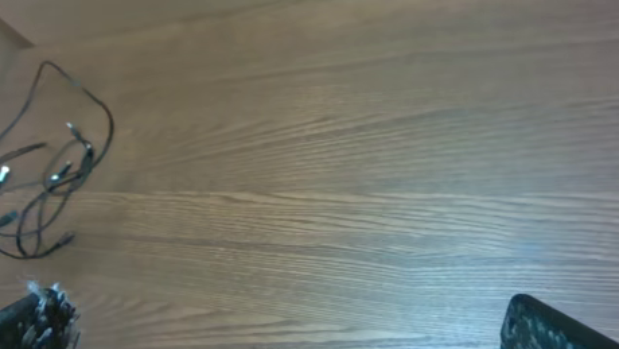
- Less than 100 cm from the camera: is that where the spot at 269,183 is?
- yes
- Give me the direct distance from the spot at 346,248 to the spot at 257,256. Give it in cm.
- 12.1 cm
- Please report the distance between the lens and the spot at 252,183. Give it in cm.
- 63.3 cm
- Please tell me the depth of the spot at 561,3 as seen from the camera. Give it in cm.
- 58.7 cm
- Estimate how far the spot at 561,3 lies from the spot at 30,41 in the physical scene. Give it in cm.
- 110.5 cm
- Is the spot at 346,248 nearer the camera than the spot at 30,41, or is it the reverse?
- the spot at 346,248
- Tell me the distance from the camera to the spot at 225,2. Give it in cm.
- 80.4 cm
- Camera-to-spot at 257,256 range in cm?
- 58.1 cm
